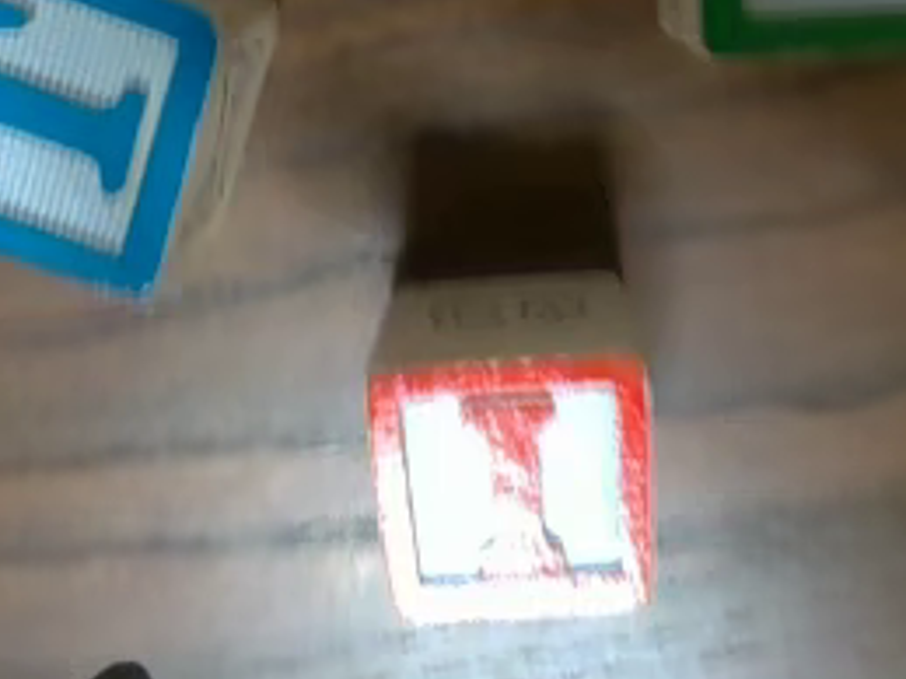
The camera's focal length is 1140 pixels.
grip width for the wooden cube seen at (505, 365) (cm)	2.9
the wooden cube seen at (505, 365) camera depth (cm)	11.7
